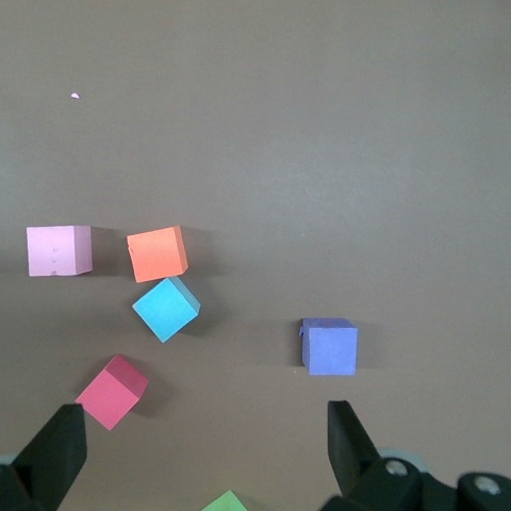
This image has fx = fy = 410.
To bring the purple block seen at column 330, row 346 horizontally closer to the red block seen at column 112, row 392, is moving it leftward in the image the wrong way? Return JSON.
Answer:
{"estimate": "no"}
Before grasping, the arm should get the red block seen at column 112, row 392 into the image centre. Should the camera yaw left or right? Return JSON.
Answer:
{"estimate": "left"}
